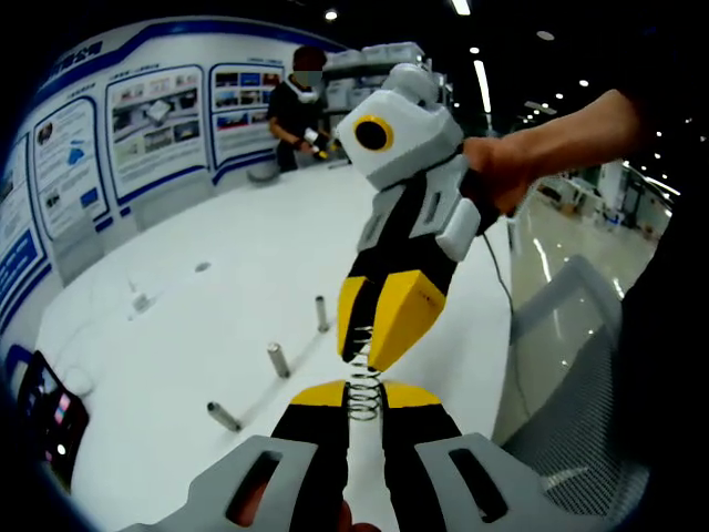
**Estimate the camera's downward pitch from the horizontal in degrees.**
34 deg

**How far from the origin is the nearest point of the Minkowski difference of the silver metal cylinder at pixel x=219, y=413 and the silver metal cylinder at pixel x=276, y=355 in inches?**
3.0 in

